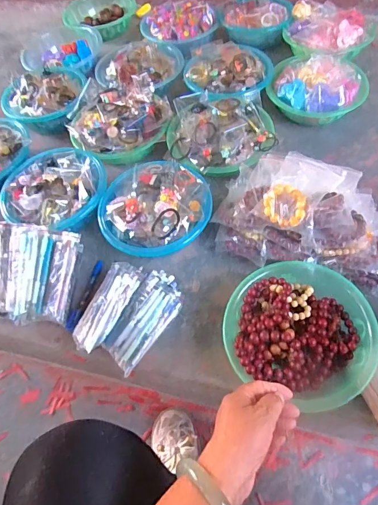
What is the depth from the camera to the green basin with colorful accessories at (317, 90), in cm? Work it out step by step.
Edges: (265, 90), (369, 90)
Real span parallel to the image plane ≈ 25.8 cm
Span in pixels = 369 - 265 = 104 px
Focal length ≈ 380 px
Depth = focal length * real span / span in pixels = 380 * 25.8 / 104 = 94.3 cm
